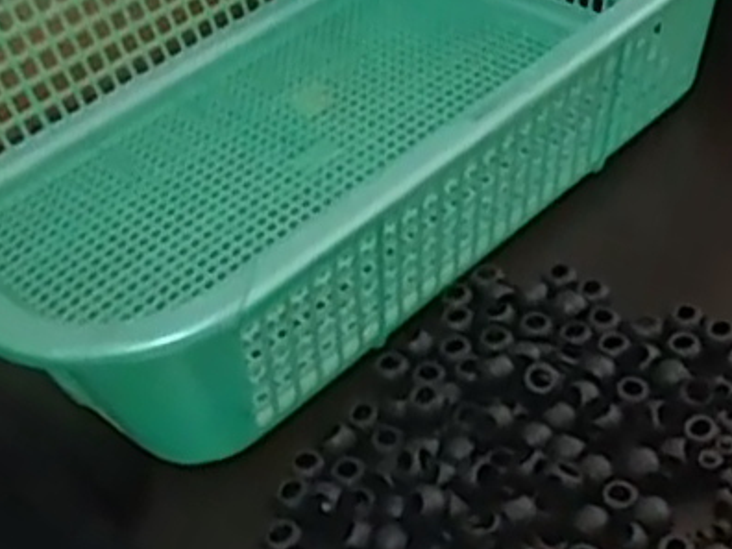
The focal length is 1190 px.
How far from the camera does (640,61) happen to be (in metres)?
0.497

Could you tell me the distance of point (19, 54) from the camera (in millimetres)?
596

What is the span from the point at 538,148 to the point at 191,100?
22.5 cm

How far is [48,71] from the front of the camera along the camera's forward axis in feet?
1.992

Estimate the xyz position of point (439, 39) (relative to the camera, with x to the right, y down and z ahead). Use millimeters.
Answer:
(40, -124, 633)

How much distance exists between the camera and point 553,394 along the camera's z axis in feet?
1.402

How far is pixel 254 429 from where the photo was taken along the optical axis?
1.440 ft

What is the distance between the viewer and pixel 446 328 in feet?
1.541

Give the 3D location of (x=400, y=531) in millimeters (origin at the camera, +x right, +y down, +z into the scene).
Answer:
(12, 87, 399)

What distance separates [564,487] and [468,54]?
0.291 m

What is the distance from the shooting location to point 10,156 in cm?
59.9

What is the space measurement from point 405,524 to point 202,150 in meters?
0.263

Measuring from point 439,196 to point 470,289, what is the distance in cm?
6.0

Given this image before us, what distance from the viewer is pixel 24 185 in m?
0.586

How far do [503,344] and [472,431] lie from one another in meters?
0.046

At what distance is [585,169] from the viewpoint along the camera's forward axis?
52.5cm

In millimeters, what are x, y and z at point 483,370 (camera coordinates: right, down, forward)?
(44, 36, 439)
